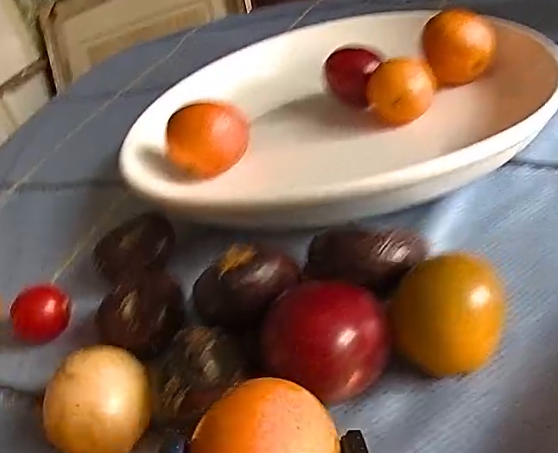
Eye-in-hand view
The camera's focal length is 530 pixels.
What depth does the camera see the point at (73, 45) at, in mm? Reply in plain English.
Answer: From where the picture was taken, the point at (73, 45) is about 1378 mm away.
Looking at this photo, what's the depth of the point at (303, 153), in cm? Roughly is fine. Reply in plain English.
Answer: Looking through the camera, the point at (303, 153) is about 30 cm away.
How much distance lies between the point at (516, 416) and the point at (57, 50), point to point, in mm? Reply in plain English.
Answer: In the real scene, the point at (516, 416) and the point at (57, 50) are separated by 1560 mm, point to point.
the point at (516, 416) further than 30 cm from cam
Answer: No
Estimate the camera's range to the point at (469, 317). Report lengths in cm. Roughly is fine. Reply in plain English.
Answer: Measured from the camera, the point at (469, 317) is 15 cm away.
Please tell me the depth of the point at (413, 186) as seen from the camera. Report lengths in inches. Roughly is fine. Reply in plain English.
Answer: The point at (413, 186) lies at roughly 8 in from the camera.
